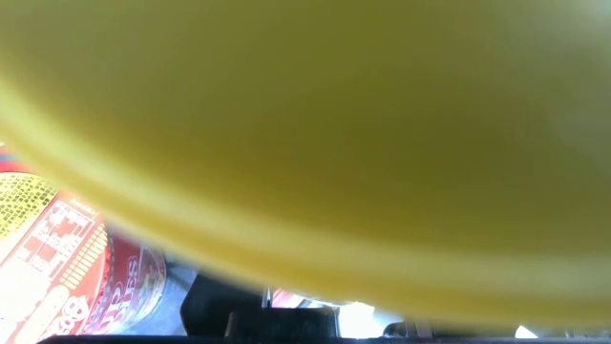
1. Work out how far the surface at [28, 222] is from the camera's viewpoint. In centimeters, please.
12.3
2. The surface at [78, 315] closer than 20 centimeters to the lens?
Yep
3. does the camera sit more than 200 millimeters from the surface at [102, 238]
Nope
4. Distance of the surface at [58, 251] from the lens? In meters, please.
0.120
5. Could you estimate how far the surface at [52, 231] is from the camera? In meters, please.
0.122
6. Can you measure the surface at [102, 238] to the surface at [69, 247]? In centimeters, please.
1.2
